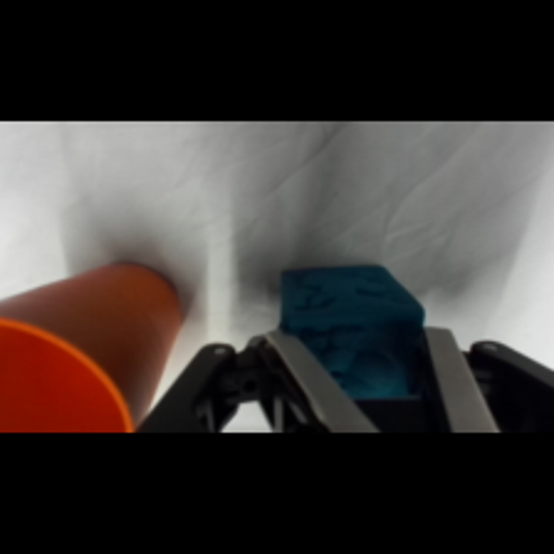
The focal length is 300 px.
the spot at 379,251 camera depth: 0.155 m
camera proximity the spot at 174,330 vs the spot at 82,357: The spot at 82,357
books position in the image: Not in the image
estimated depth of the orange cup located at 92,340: 0.096 m
